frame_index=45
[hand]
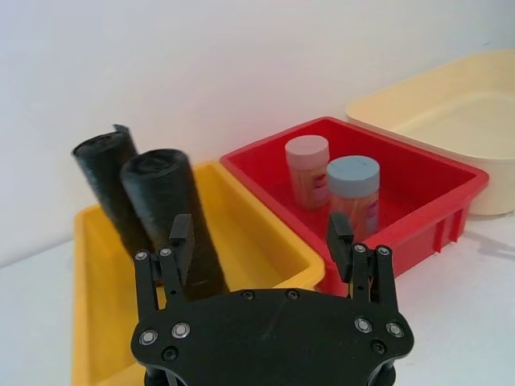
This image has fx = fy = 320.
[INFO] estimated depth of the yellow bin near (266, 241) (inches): 13
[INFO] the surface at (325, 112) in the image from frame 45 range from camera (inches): 22
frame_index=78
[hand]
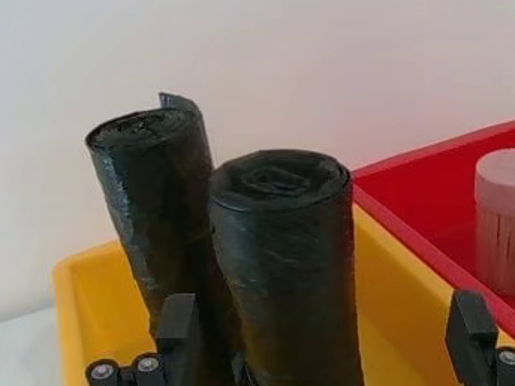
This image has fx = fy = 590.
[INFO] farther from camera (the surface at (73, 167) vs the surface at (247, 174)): surface at (73, 167)
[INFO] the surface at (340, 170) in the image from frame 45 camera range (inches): 13
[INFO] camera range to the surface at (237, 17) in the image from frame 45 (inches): 17
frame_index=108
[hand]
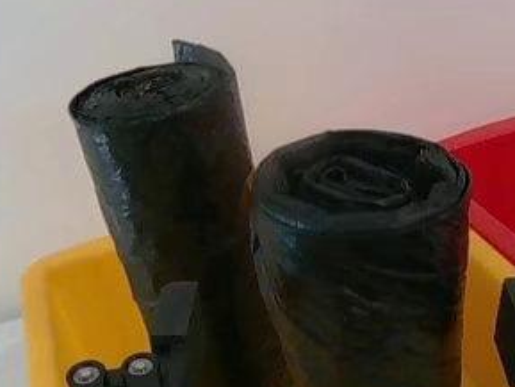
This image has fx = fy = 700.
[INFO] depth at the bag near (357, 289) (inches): 6
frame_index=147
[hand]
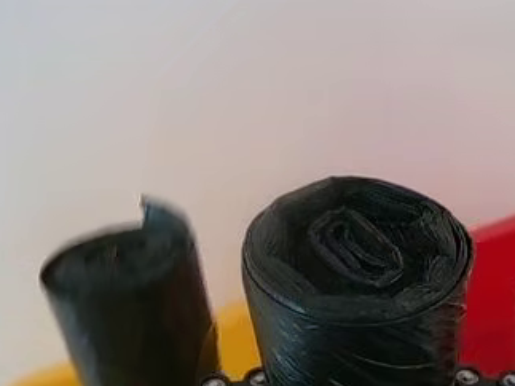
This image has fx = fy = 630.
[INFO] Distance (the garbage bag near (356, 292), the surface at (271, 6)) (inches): 9
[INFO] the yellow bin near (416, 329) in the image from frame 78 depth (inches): 12
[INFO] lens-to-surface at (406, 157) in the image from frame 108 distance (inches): 6
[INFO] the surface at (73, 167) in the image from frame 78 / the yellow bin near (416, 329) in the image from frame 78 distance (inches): 10
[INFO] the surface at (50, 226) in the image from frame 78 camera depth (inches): 18
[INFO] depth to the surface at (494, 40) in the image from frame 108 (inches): 17
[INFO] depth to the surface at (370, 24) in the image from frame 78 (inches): 17
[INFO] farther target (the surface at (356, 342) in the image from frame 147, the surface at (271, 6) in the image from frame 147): surface at (271, 6) in the image from frame 147
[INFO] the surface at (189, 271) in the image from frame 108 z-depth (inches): 9
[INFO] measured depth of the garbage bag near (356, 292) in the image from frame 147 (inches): 5
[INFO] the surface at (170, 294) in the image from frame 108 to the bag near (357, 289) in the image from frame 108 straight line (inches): 2
